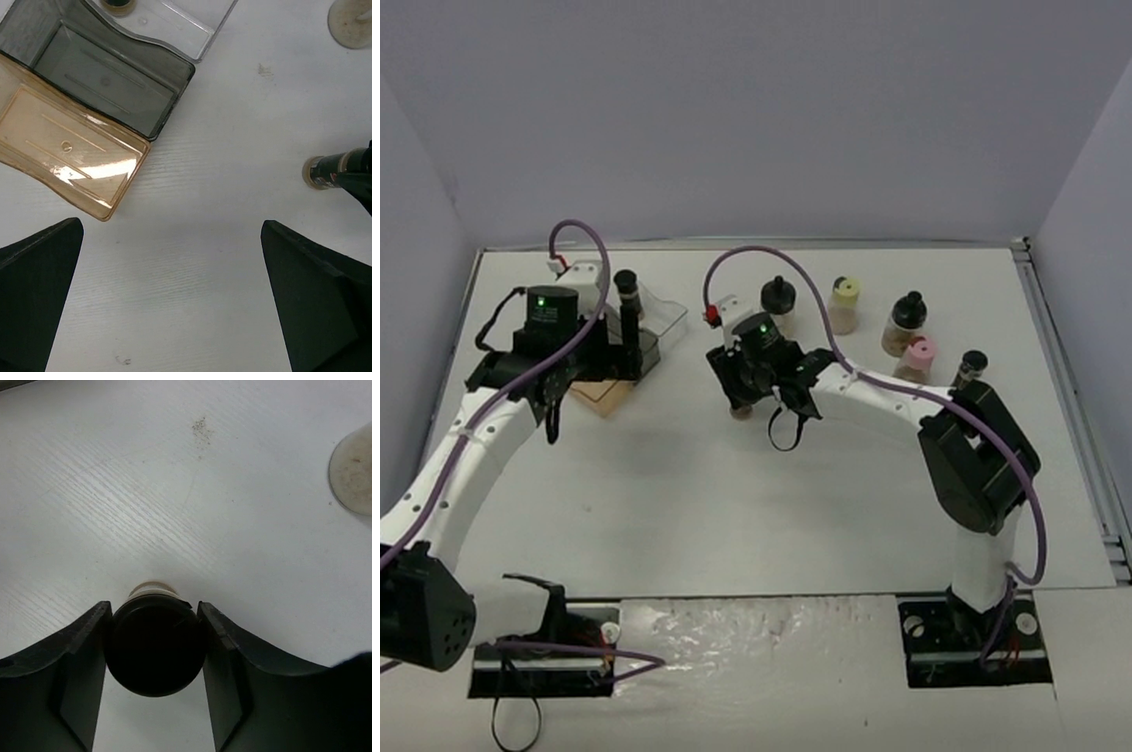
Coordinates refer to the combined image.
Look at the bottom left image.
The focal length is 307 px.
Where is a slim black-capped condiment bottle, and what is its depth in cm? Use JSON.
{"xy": [156, 647], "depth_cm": 11.4}
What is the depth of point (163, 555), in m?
0.220
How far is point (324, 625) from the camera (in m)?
0.220
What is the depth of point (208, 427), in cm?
21.8
